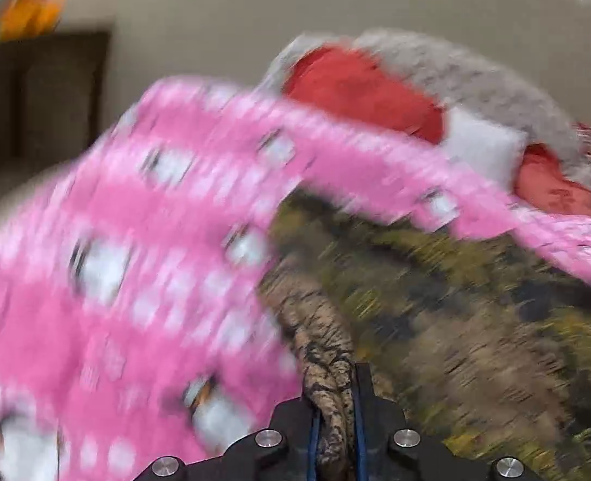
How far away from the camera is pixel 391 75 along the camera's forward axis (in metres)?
0.83

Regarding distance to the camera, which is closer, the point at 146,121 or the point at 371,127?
the point at 146,121

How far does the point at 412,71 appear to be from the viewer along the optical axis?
2.879ft

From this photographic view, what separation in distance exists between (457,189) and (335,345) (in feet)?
1.16

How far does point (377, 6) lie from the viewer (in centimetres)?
100.3

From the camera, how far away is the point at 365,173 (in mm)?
356

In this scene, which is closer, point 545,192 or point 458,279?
point 458,279

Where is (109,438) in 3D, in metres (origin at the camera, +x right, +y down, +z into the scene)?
(-0.096, 0.091, 0.124)

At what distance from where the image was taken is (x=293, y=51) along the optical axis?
3.009 feet

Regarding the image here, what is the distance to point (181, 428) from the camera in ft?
0.46

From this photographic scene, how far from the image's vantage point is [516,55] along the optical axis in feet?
3.09

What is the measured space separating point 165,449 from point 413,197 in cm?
33.5

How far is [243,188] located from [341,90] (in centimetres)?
63.8

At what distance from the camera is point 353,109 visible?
0.78m

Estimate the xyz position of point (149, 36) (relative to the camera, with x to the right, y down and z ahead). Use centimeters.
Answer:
(-69.7, -95.8, 122.4)

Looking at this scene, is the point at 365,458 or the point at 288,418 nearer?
the point at 365,458

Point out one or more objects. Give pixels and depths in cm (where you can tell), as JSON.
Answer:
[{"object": "brown-olive patterned garment", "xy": [476, 325], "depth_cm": 22.9}, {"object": "pink blanket", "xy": [68, 259]}]

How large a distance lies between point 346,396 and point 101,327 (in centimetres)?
15.8
